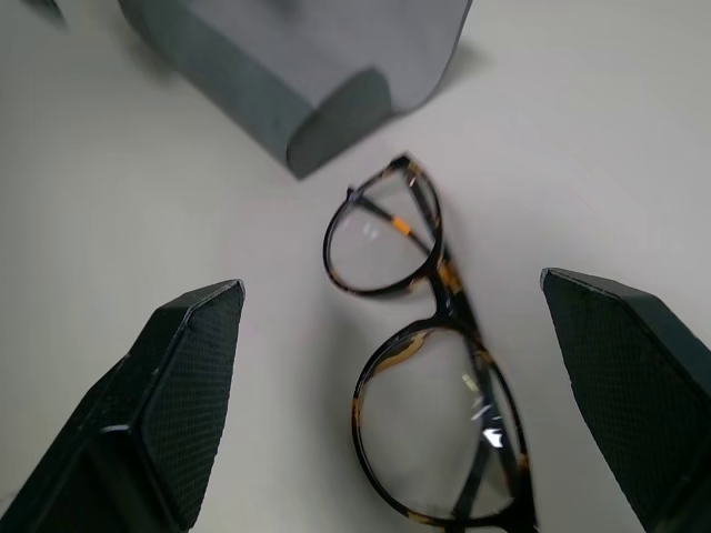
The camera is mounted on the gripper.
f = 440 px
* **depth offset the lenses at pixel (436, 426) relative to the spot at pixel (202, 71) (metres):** -0.08
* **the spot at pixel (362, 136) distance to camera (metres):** 0.20
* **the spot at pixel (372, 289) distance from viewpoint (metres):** 0.15
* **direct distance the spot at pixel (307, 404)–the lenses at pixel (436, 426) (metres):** 0.04
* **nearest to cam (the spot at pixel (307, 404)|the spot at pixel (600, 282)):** spot at pixel (600, 282)
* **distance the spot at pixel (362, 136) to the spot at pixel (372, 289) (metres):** 0.08
